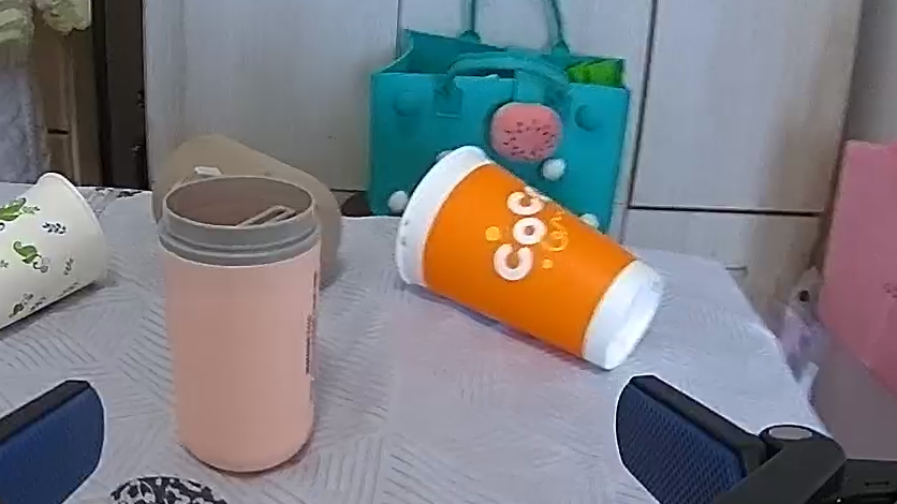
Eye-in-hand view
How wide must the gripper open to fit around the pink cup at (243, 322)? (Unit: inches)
2.2 inches.

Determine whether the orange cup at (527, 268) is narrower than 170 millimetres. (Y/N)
Y.

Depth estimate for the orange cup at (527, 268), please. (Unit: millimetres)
415 millimetres.

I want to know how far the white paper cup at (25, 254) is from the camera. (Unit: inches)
15.8 inches.

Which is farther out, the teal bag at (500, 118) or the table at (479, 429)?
The teal bag.

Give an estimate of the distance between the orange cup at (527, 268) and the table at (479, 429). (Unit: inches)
3.8 inches.

